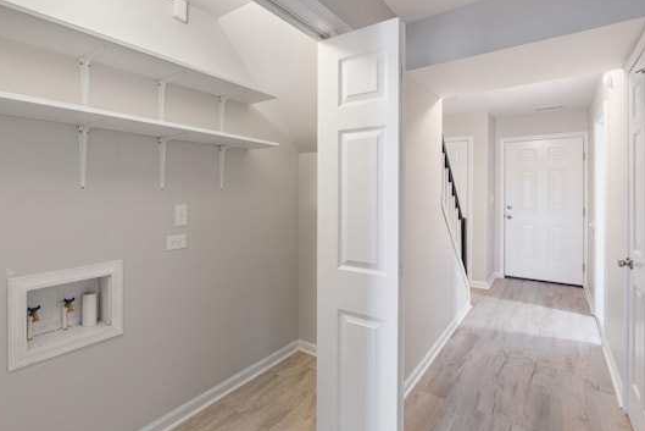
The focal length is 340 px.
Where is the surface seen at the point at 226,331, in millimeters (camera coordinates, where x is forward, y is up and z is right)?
(2335, -792, -671)

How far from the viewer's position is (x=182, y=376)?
205cm

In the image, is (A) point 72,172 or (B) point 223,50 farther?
(B) point 223,50

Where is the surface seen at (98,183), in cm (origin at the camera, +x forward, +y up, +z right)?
(160, 16, -112)

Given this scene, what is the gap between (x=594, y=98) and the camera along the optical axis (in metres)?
3.88

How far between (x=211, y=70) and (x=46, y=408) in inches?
73.9

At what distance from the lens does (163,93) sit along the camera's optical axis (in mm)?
1819

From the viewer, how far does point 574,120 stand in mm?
4869

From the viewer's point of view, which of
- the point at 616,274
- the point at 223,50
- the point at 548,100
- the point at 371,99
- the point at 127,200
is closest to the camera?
the point at 371,99

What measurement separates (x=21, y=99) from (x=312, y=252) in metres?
2.15

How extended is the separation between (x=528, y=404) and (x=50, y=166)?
9.94 feet

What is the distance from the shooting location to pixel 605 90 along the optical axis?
2.91 m

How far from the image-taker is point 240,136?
2.21 m

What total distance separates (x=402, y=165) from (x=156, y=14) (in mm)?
1520

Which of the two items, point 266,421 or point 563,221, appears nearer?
point 266,421

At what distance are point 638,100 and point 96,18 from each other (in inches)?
108

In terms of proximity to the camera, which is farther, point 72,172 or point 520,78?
point 520,78

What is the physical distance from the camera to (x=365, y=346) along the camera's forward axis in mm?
1538

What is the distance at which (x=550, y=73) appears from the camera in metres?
2.31

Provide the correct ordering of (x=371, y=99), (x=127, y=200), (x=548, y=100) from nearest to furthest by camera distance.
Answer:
(x=371, y=99), (x=127, y=200), (x=548, y=100)

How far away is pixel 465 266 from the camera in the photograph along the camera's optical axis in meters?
4.43

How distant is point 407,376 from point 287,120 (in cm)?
203

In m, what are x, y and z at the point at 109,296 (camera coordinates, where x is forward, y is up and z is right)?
(1.69, -0.41, -1.10)
